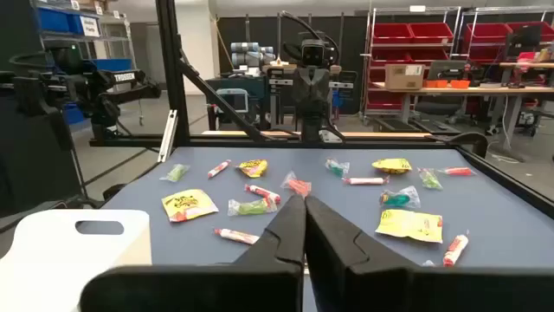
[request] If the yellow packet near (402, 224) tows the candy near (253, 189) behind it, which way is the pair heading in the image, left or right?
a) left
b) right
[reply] b)
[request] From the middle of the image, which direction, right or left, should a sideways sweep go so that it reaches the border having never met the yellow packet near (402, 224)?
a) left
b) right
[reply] a)
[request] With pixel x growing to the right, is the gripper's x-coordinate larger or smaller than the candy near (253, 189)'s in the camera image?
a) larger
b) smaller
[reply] a)
